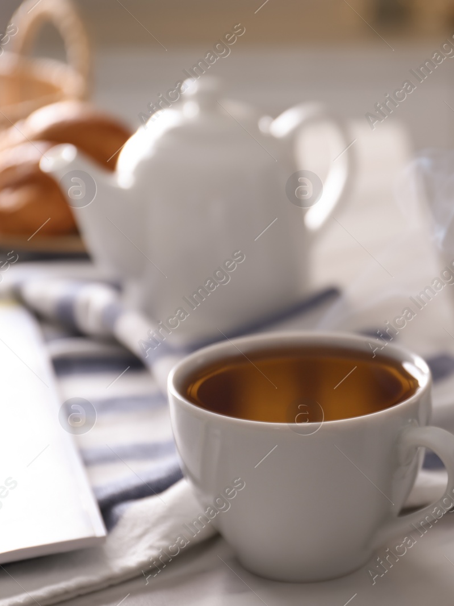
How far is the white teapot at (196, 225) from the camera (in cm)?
107.3
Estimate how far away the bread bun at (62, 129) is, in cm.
122.1
